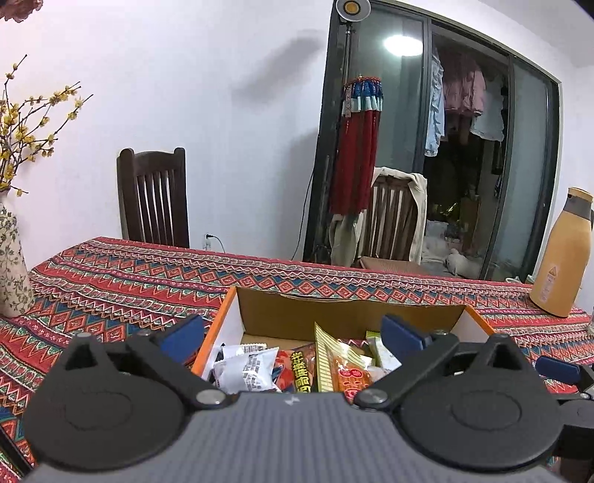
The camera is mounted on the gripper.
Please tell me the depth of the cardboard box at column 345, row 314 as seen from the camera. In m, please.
0.34

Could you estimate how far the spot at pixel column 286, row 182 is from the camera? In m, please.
1.83

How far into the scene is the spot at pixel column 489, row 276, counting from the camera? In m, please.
2.12

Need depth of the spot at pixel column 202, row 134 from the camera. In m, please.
1.25

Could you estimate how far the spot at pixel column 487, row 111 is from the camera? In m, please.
2.10

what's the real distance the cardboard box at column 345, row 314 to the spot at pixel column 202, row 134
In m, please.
1.23

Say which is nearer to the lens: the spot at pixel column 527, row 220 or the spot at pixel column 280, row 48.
spot at pixel column 280, row 48

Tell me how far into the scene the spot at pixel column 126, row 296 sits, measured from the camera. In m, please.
0.39

